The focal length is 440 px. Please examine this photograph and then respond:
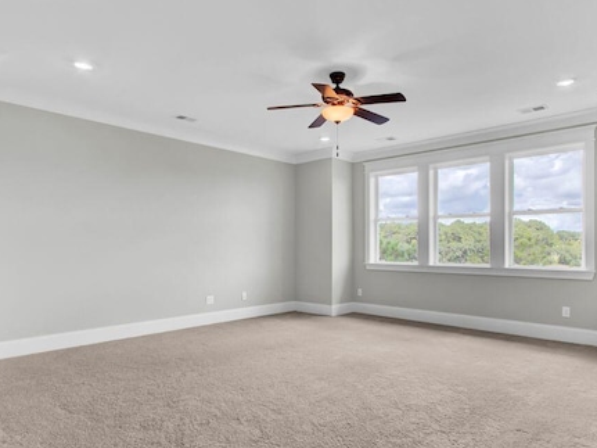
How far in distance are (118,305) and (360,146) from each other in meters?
4.03

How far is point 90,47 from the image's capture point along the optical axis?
11.6 feet

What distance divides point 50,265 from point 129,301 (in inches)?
38.6

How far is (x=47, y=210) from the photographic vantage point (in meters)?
4.75

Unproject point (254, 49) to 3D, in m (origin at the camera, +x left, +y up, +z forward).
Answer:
(0.33, 1.34, 3.48)

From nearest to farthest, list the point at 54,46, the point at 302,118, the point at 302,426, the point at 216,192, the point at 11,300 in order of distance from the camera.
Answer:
the point at 302,426 < the point at 54,46 < the point at 11,300 < the point at 302,118 < the point at 216,192

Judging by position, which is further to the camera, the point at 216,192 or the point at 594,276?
the point at 216,192

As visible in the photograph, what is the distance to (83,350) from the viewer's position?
469 cm

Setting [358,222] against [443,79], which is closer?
[443,79]

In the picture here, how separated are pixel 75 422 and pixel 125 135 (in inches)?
140

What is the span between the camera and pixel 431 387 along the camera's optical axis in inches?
134

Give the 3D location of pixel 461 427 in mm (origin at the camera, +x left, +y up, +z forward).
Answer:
(-1006, -1252, 2639)

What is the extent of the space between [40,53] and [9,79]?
2.86 ft

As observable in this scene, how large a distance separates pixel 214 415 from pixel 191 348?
6.31 ft

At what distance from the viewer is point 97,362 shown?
421 centimetres

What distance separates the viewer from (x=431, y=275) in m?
6.31

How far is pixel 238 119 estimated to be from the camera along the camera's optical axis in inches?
215

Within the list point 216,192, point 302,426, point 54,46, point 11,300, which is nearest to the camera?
point 302,426

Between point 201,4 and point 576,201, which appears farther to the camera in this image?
point 576,201

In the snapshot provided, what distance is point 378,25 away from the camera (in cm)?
305

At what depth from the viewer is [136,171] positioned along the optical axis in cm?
551

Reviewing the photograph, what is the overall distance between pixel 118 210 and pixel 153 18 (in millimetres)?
2812

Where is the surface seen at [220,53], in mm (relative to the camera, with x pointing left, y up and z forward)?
(606, 1342, 3579)
